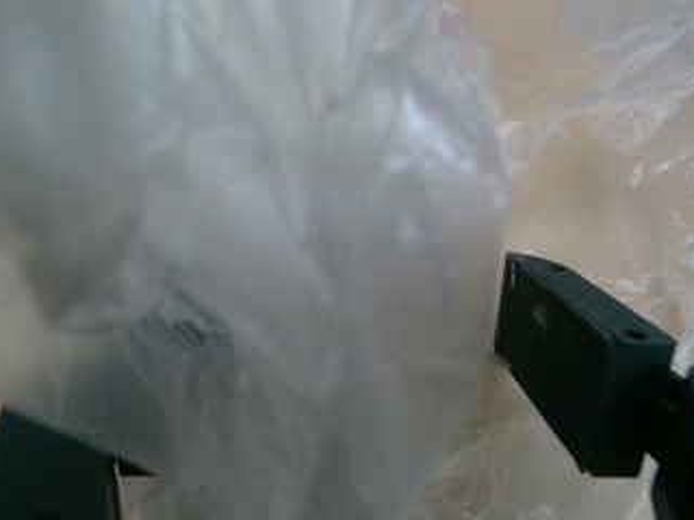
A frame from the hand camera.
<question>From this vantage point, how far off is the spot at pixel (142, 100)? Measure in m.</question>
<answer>0.118 m</answer>
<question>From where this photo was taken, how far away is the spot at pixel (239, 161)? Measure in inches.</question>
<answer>4.5 in</answer>
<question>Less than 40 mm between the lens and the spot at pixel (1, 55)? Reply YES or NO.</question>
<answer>NO</answer>
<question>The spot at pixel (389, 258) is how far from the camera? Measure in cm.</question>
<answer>10.2 cm</answer>
